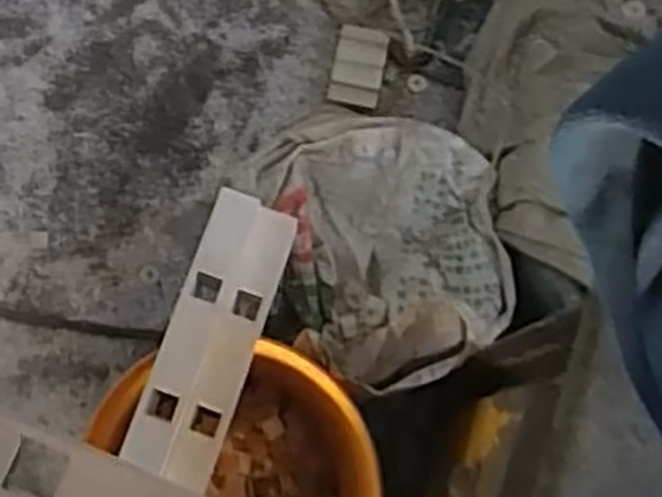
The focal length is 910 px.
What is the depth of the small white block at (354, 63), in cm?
134.9
